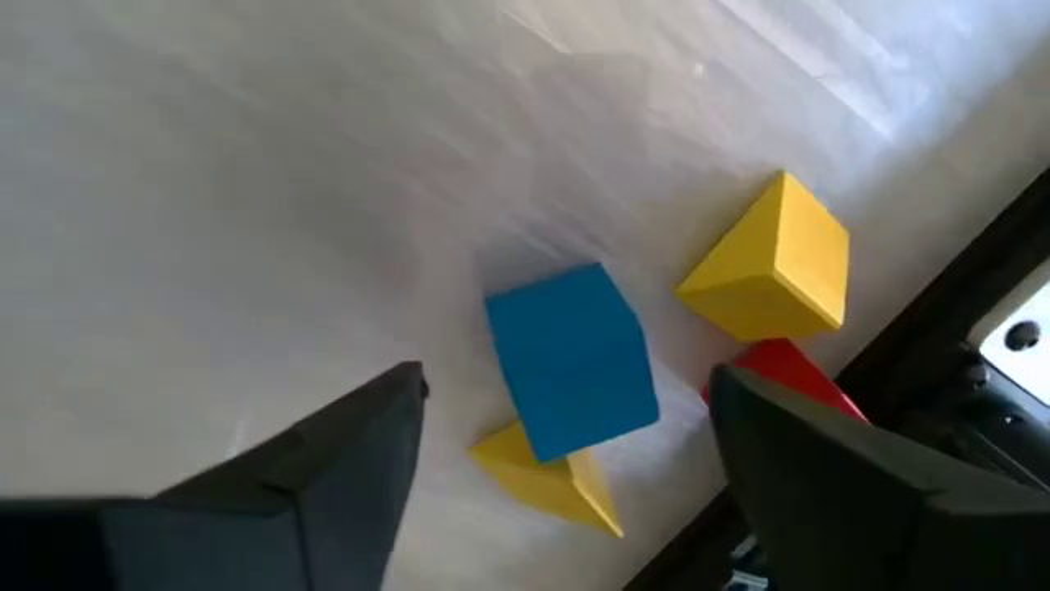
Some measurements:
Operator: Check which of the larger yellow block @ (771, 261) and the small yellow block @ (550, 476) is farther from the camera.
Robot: the small yellow block
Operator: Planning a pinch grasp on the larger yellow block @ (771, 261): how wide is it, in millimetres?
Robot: around 34 millimetres
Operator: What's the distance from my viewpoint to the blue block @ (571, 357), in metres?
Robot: around 0.116 metres
